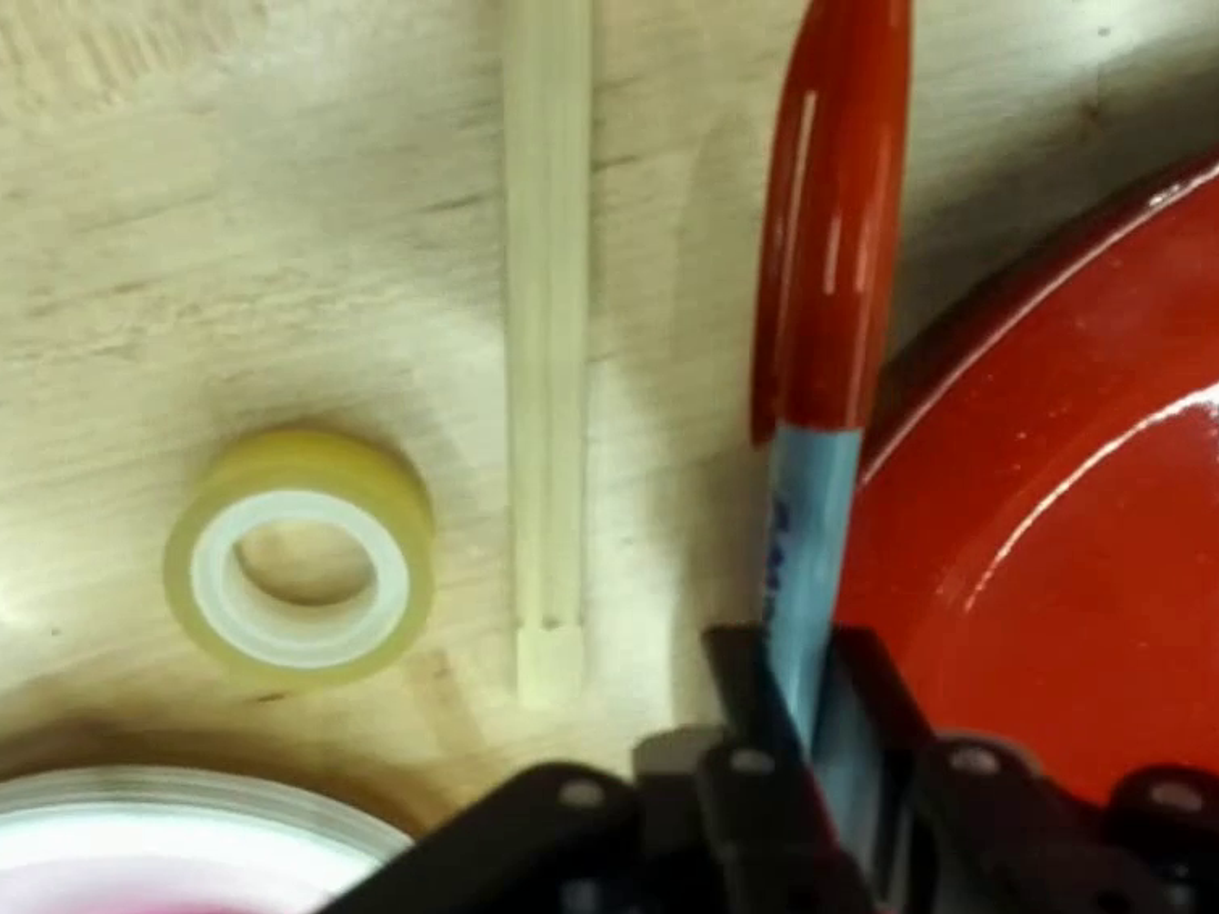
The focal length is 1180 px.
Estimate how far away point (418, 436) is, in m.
0.203
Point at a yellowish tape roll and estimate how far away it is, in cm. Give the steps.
Location: (297, 473)
Endpoints: (165, 559), (431, 559)
Size in pixels = 431 − 165 = 266 px
Actual size ≈ 4.5 cm
Depth = focal length × actual size / size in pixels = 1180 × 4.5 / 266 = 20.0 cm
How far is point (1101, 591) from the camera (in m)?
0.225
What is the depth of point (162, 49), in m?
0.168
